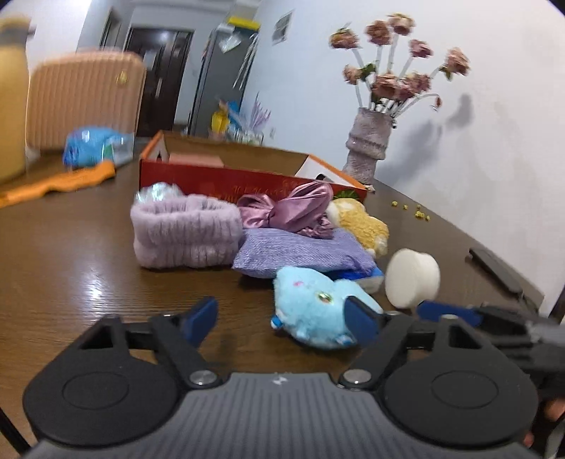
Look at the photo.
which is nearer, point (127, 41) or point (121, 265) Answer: Point (121, 265)
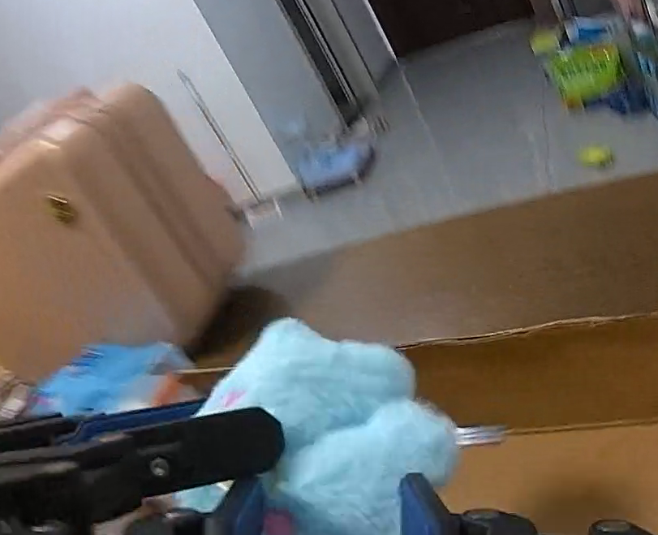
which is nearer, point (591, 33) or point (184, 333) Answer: Point (184, 333)
